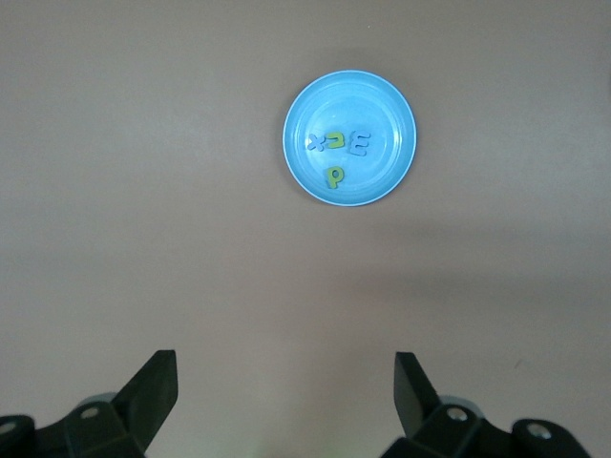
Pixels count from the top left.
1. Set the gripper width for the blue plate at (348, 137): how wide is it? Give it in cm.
19.7 cm
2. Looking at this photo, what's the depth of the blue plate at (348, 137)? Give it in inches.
22.5 in
